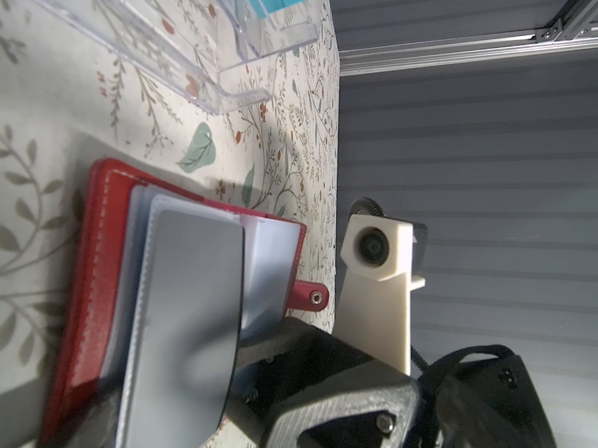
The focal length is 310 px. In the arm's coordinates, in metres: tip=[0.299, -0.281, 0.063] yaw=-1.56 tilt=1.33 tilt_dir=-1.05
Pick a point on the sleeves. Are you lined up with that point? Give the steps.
Sleeves: pixel (198, 340)
Going straight down, the gripper lands at: (165, 383)
Offset right in the image ≈ 0.014 m
Offset up in the image ≈ 0.010 m
Image right, in the arm's axes = (cos(yaw), sin(yaw)) = (cos(-1.56), sin(-1.56)) = (0.011, -1.000)
Image up, in the arm's axes = (-sin(yaw), cos(yaw)) = (1.000, 0.011)
Move = offset right * image right + offset up * image up = 0.014 * (0.011, -1.000) + 0.010 * (1.000, 0.011) = (0.010, -0.014) m
New position = tip + move = (0.299, -0.281) + (0.010, -0.014) = (0.309, -0.295) m
Length of the move = sqrt(0.010^2 + (-0.014)^2) = 0.017 m
Lined up (within 0.02 m)? 0.017 < 0.02, so yes
